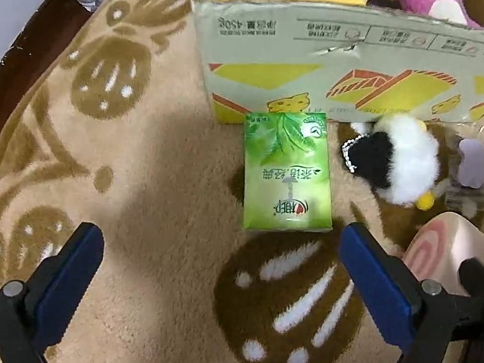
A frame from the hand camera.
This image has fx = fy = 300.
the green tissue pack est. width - 0.051 m.
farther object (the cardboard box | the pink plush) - The pink plush.
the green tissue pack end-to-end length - 0.072 m.
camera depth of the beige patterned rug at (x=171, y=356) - 0.161 m.
